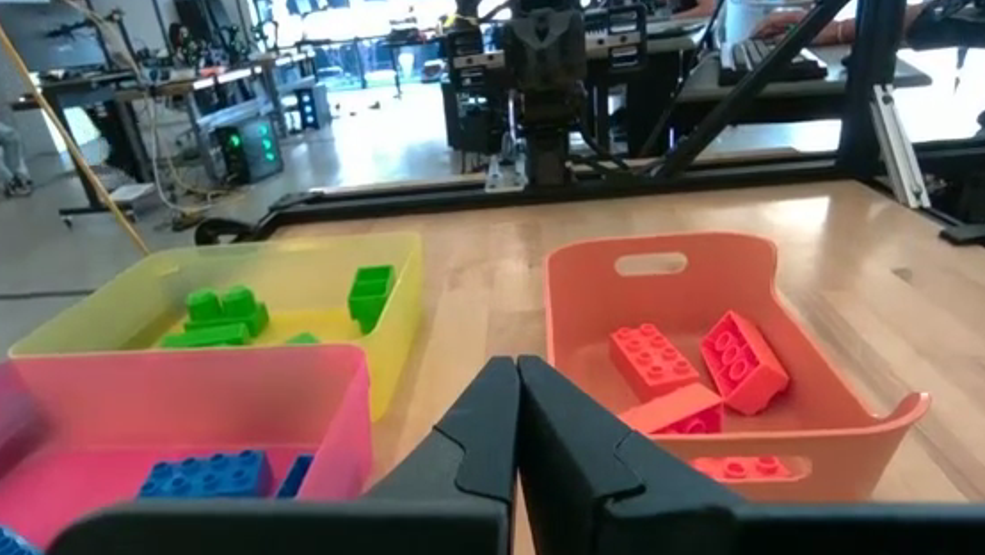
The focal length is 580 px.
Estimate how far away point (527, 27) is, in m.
0.515
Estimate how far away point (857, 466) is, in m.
0.219
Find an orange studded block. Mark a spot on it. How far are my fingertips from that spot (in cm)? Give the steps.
Where the fingertips would meet: at (515, 392), depth: about 11.0 cm
Orange studded block: at (747, 372), depth: about 31.6 cm
Forward = object depth - fingertip depth = 31.6 - 11.0 = 20.6 cm
Right of the fingertips: about 14.8 cm
Down from the fingertips: about 2.6 cm
Distance = sqrt(forward^2 + right^2 + down^2) = sqrt(20.6^2 + 14.8^2 + 2.6^2) = 25.5 cm
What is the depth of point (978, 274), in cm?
44.6
